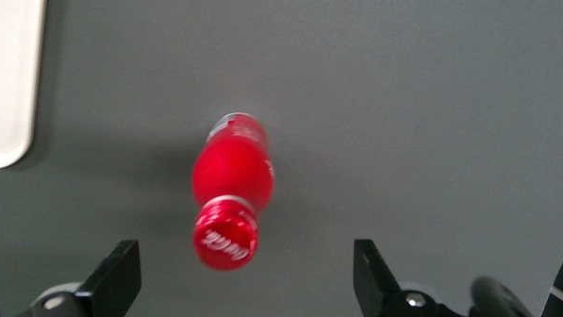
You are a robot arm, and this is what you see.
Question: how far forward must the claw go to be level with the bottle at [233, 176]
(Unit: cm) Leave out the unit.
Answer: 3.7

